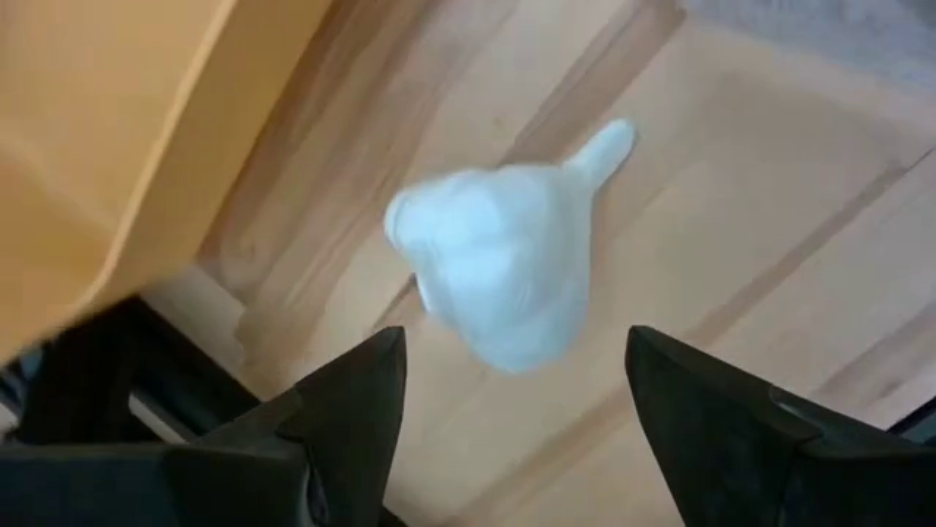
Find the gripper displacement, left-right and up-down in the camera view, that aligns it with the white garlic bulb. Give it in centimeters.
0.3 centimetres to the left / 1.9 centimetres up

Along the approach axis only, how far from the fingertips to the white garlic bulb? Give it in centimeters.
0.5 centimetres

